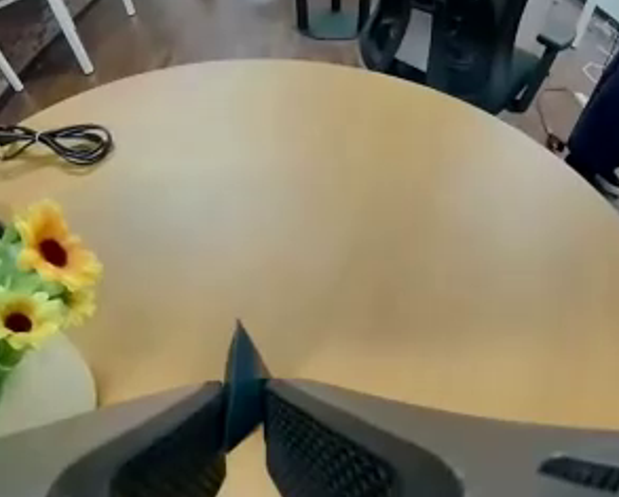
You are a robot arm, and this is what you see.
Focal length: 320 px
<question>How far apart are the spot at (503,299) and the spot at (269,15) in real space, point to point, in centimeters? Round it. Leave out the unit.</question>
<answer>265</answer>
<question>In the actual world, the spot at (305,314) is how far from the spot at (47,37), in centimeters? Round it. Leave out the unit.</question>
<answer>349</answer>
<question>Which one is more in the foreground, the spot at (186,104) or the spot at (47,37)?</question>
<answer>spot at (186,104)</answer>
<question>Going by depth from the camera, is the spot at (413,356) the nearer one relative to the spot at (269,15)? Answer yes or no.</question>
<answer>Yes</answer>
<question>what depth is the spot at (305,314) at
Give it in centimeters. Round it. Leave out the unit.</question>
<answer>22</answer>
